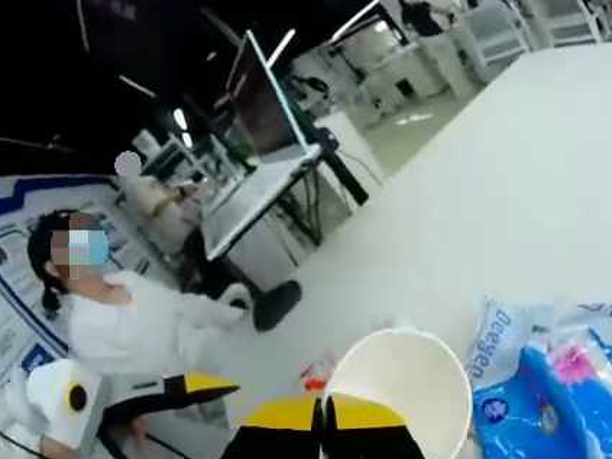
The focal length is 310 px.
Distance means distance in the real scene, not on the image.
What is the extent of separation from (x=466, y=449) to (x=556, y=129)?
0.463 meters

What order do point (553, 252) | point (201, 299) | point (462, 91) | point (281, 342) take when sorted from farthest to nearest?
point (462, 91) > point (201, 299) > point (281, 342) > point (553, 252)

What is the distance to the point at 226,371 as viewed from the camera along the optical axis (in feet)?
1.468

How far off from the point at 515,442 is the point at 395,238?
1.095 feet

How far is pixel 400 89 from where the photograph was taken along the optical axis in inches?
164.65

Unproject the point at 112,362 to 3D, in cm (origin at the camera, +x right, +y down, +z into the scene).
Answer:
(-43.7, 28.3, 53.4)

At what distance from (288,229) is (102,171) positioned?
4.340 meters

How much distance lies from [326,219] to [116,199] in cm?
381.5

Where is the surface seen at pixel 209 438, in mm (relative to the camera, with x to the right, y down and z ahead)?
(-129, 266, 315)

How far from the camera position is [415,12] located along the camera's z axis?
2.607 m

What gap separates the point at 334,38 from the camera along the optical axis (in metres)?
4.459

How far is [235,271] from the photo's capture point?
1.999 m

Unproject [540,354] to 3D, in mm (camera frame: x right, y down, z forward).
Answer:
(136, 69, 128)

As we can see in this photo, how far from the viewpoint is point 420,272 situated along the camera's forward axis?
0.340 metres

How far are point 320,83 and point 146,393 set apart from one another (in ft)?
17.487

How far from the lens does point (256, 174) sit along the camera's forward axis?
79.3cm

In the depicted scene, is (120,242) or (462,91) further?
(120,242)

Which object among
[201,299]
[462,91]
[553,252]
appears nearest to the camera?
[553,252]

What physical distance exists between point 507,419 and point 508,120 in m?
0.524

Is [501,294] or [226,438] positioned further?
[226,438]

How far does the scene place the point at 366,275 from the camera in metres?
0.409

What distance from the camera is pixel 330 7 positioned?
423.8cm

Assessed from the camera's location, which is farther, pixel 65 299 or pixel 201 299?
pixel 201 299
